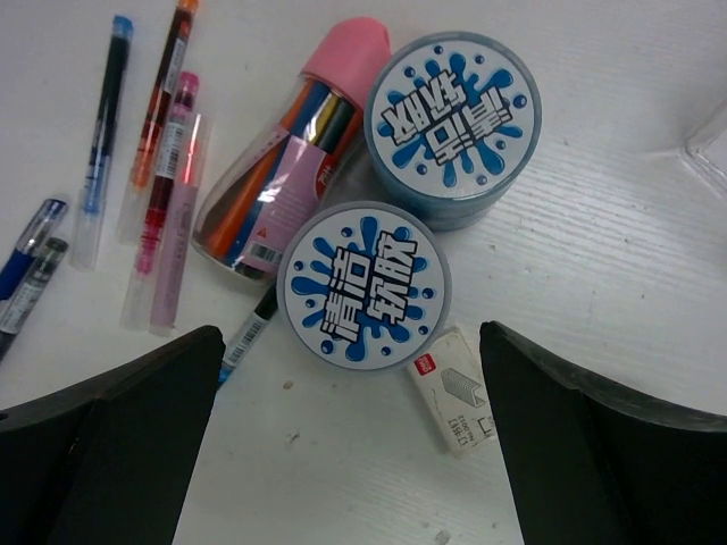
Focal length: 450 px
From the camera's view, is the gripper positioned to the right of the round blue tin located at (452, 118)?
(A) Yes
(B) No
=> B
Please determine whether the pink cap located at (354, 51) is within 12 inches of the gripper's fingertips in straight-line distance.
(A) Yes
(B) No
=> A
